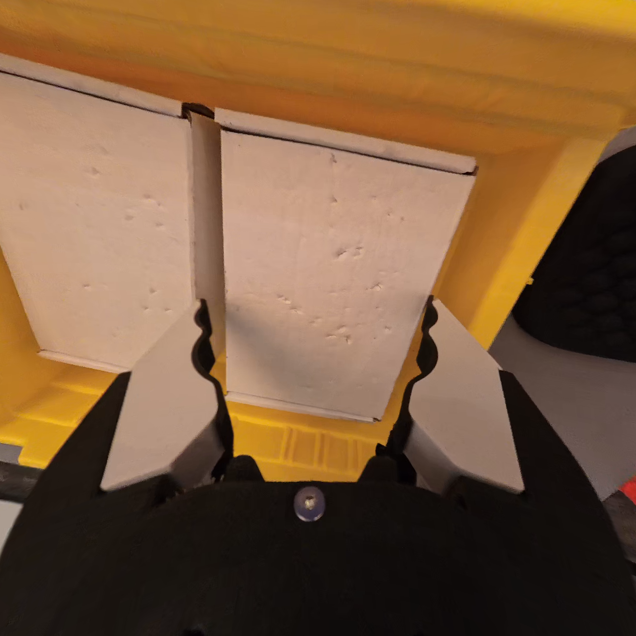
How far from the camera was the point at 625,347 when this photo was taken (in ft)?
0.575

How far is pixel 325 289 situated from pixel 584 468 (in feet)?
1.075

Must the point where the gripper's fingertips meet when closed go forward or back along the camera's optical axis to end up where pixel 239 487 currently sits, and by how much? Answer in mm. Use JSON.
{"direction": "back", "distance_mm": 100}

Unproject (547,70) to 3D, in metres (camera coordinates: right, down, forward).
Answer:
(0.058, -0.063, 0.068)

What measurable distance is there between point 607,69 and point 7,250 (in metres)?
0.248

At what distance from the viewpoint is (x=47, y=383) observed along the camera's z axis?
19.2 centimetres

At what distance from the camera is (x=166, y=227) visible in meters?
0.130

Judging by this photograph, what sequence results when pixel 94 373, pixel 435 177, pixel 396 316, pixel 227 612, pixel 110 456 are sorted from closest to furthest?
pixel 227 612 < pixel 110 456 < pixel 435 177 < pixel 396 316 < pixel 94 373

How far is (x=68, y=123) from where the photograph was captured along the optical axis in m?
0.111

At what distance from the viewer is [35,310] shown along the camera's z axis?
0.521 ft

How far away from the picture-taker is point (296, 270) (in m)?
0.131

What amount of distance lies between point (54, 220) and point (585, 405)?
386mm

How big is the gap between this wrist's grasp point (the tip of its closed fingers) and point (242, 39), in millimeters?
103

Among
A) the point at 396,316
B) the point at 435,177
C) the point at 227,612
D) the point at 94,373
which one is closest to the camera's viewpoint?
the point at 227,612

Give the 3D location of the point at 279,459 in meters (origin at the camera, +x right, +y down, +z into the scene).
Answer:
(-0.026, 0.095, 0.178)

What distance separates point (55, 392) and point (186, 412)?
0.196 meters

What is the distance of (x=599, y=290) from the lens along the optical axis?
0.160m

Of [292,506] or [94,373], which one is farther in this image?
[94,373]

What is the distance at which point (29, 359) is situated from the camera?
7.05 inches

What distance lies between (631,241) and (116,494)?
24.4 cm

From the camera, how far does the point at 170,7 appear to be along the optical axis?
68mm

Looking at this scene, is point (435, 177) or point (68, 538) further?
point (435, 177)

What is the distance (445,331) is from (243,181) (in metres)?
0.103

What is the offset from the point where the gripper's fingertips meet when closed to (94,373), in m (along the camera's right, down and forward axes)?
(-0.172, 0.057, 0.054)

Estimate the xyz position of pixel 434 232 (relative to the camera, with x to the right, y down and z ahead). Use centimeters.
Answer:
(5.2, -3.8, 11.9)

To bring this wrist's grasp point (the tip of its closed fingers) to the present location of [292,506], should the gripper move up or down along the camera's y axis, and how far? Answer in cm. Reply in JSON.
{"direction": "down", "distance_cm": 5.0}
